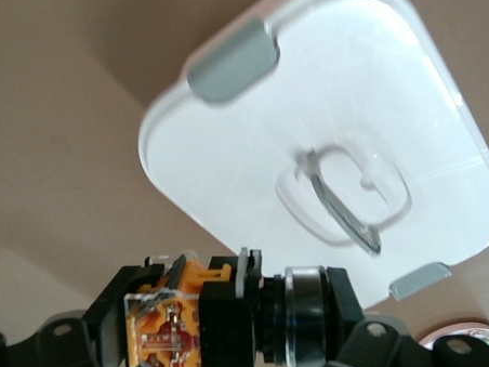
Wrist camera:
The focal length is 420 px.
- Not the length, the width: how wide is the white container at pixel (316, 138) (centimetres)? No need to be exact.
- 24 centimetres
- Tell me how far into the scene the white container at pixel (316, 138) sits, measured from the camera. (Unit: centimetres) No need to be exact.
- 33 centimetres
